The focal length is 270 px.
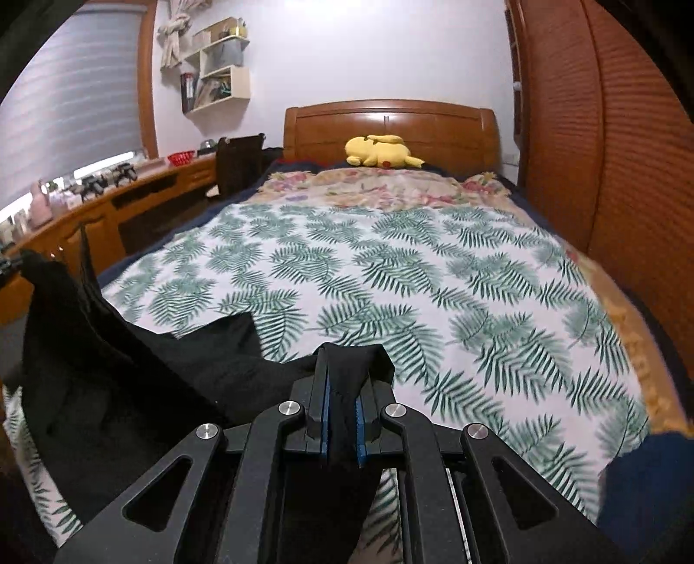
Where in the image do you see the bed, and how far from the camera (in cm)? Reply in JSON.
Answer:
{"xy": [390, 269], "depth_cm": 54.8}

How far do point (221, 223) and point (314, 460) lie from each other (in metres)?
1.008

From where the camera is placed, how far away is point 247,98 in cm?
166.3

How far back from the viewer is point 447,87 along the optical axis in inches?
52.56

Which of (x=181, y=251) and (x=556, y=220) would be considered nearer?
(x=181, y=251)

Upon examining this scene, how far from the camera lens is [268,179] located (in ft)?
4.976

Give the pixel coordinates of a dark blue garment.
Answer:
(649, 486)

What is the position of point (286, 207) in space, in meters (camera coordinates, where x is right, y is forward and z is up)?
(-0.212, 1.035, 0.322)

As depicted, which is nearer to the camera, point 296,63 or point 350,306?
point 350,306

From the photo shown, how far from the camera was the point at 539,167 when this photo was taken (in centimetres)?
96.0

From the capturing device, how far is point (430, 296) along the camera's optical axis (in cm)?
46.2

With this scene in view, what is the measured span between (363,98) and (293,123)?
544 mm

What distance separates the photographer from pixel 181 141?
172.7 centimetres

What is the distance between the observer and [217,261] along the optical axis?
64.8 cm

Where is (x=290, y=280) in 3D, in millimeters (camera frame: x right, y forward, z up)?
(-100, 548, 15)

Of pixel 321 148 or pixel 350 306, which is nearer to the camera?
pixel 350 306

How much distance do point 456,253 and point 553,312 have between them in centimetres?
28.7

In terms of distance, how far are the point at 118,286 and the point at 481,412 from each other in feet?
2.849

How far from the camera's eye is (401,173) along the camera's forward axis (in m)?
1.347
